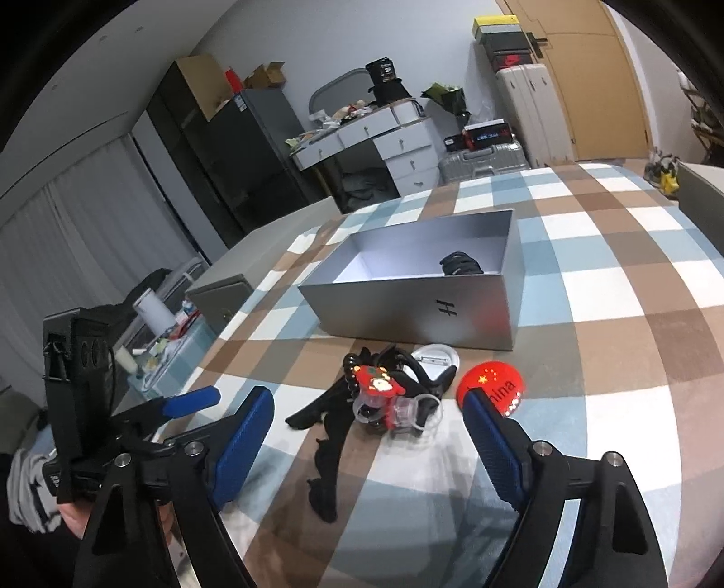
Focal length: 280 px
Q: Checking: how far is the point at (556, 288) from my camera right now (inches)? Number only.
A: 7.7
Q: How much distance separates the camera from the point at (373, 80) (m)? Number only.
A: 1.253
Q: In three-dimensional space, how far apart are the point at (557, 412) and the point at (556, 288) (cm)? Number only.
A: 11.5
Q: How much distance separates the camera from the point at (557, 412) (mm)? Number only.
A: 127
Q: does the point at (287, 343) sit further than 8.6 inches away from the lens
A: Yep.
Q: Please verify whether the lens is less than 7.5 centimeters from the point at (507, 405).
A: Nope.
